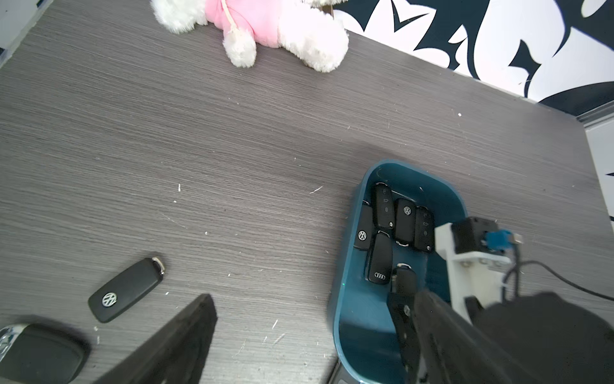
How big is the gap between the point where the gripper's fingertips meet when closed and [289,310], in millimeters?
209

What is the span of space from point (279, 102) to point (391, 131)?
0.693 feet

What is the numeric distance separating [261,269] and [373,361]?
17.5 centimetres

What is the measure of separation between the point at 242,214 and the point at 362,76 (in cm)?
33.5

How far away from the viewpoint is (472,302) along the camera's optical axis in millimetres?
179

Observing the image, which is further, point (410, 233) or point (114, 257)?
point (410, 233)

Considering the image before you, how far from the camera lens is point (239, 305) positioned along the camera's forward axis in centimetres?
26.5

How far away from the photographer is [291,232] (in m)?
0.304

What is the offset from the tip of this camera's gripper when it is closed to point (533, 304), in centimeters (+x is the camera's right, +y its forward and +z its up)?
(10.8, 0.9, -0.4)

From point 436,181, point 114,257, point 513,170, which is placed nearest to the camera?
point 114,257

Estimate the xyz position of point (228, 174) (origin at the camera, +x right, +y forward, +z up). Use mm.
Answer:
(-117, 305, 15)

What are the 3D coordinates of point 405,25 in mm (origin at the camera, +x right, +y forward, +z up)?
(201, 454, 317)

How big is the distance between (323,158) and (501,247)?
0.237 metres

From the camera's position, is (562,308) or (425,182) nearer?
(562,308)

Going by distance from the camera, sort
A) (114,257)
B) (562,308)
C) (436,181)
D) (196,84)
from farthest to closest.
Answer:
(196,84), (436,181), (114,257), (562,308)

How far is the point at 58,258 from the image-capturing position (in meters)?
0.236

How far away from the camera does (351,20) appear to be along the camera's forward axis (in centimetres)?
45.1

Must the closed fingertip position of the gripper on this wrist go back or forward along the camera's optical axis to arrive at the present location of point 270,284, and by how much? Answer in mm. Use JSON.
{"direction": "forward", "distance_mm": 184}

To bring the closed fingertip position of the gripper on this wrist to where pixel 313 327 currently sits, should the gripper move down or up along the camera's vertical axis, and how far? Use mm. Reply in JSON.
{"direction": "down", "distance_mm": 122}

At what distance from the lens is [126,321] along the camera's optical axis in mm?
236

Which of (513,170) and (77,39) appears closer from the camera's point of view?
(77,39)

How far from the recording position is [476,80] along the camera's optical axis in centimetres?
53.5

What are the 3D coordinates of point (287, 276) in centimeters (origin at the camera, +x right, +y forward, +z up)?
(-3.1, 28.7, -11.4)

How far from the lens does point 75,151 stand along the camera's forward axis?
0.268 m

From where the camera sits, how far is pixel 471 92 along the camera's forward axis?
1.636 ft

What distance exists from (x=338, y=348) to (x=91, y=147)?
0.371 m

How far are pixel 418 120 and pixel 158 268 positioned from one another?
48.1 cm
